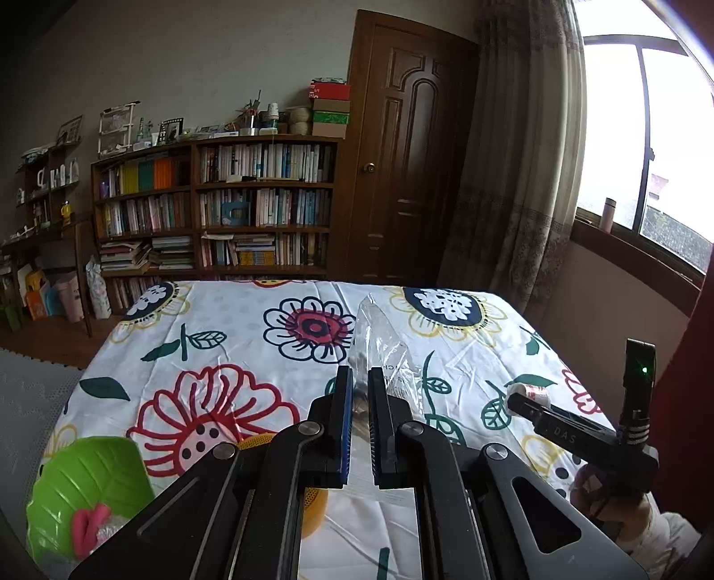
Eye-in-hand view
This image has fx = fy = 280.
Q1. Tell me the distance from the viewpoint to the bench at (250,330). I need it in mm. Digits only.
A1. 374

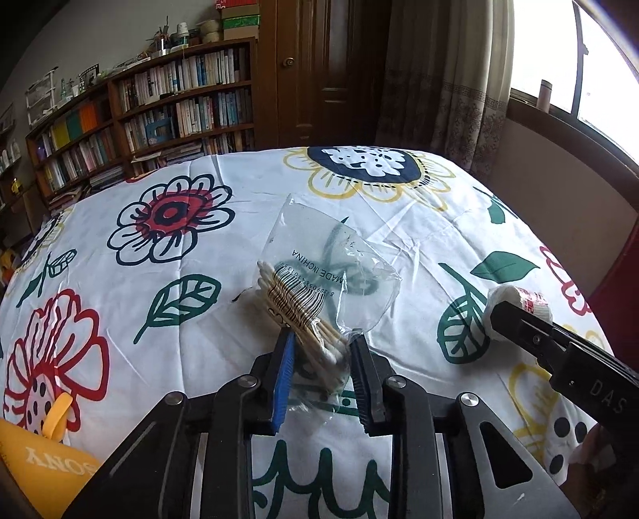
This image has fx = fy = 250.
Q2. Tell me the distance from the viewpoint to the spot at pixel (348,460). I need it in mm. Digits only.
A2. 91

